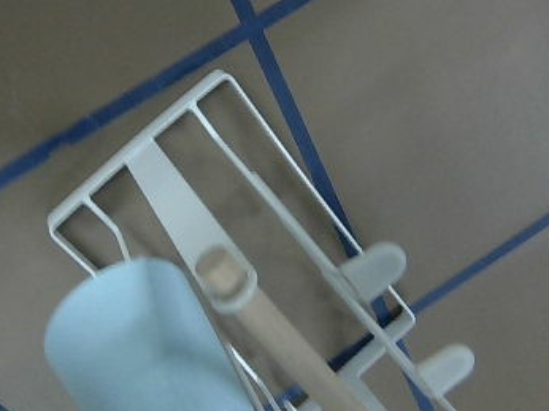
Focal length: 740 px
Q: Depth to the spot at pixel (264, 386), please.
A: 49.6 centimetres
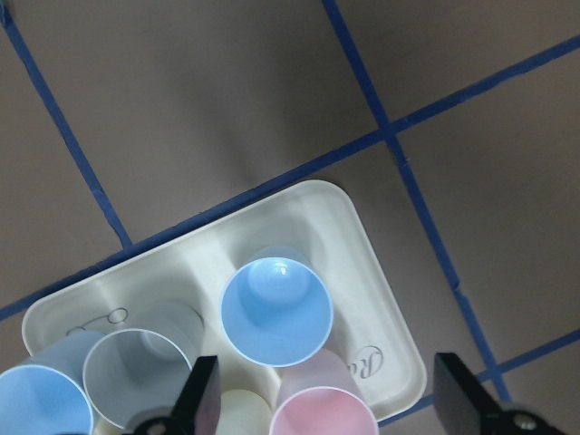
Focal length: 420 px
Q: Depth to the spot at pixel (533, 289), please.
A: 37.6 centimetres
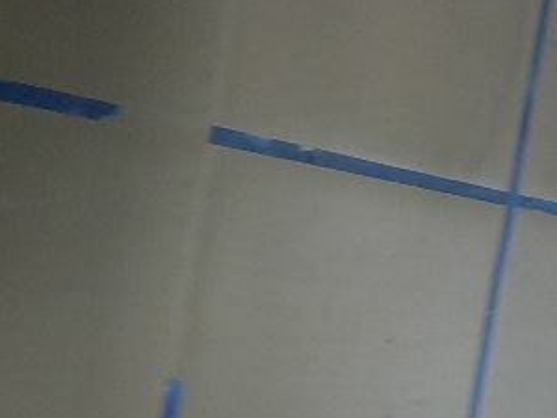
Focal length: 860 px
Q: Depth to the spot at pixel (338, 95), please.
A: 52.2 centimetres
